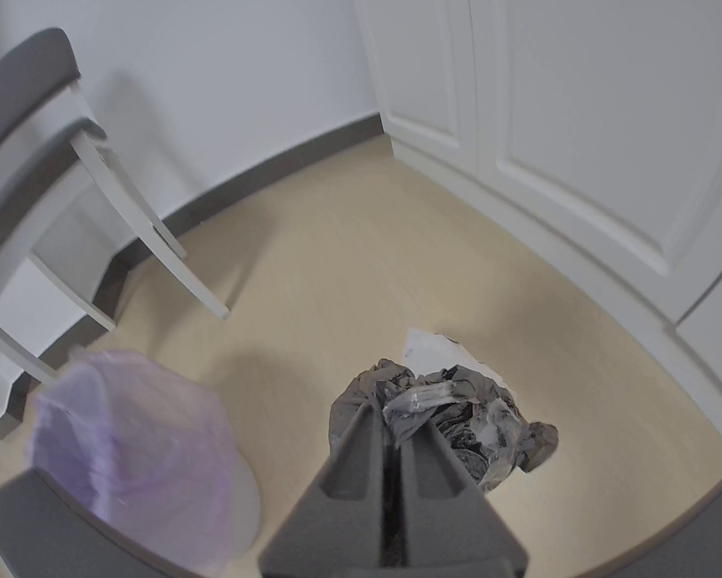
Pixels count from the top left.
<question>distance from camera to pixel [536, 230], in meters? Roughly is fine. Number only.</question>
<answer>0.36</answer>
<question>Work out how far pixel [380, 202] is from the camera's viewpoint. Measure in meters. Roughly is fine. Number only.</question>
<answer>0.62</answer>
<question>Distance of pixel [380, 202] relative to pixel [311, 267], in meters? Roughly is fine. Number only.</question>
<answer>0.24</answer>
